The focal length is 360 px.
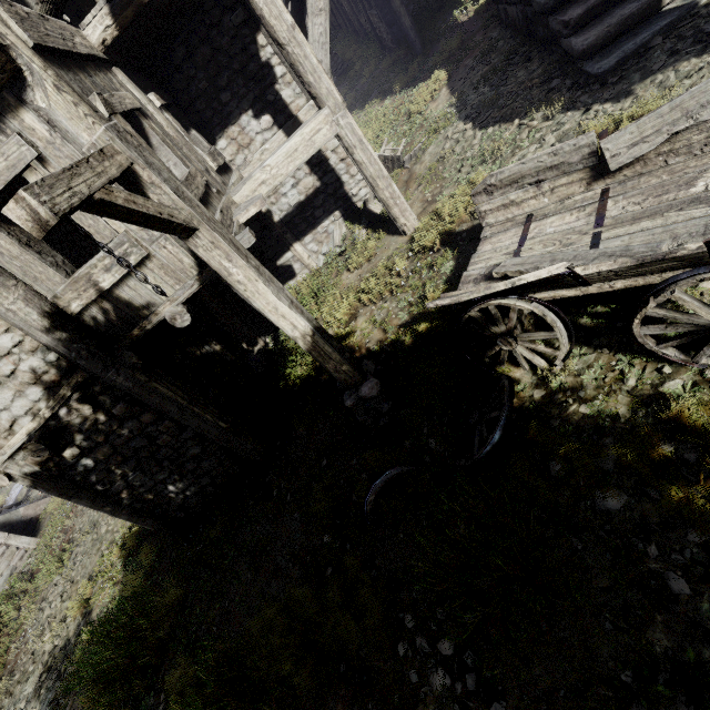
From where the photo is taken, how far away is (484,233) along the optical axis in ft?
16.4

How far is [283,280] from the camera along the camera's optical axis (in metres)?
9.92

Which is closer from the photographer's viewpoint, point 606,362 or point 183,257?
point 606,362

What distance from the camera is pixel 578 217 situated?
397 cm

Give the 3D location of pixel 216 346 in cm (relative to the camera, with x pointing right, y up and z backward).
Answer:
(-283, 17, -729)

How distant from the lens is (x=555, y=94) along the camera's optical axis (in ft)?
21.5

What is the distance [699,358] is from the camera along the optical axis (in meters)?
3.11

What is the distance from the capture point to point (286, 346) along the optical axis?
8.57m

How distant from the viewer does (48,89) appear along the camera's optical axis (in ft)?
11.2

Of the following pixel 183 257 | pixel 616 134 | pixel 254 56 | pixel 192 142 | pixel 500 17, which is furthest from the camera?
pixel 500 17

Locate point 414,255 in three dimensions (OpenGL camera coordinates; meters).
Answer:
(1.17, 1.95, -6.98)

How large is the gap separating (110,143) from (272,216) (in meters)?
6.38

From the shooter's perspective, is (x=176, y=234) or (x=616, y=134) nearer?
(x=176, y=234)

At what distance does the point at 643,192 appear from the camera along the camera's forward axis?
141 inches

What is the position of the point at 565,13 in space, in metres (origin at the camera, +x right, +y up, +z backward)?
(3.76, 6.11, -6.36)

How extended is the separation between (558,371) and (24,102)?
6099 mm

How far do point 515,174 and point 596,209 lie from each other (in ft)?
3.39

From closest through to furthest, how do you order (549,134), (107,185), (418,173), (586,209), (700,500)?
(107,185), (700,500), (586,209), (549,134), (418,173)

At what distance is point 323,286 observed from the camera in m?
8.95

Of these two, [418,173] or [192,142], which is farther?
[418,173]

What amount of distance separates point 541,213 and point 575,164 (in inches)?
23.8

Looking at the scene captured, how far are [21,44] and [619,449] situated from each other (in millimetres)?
6587

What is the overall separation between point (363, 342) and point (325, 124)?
3.80 meters
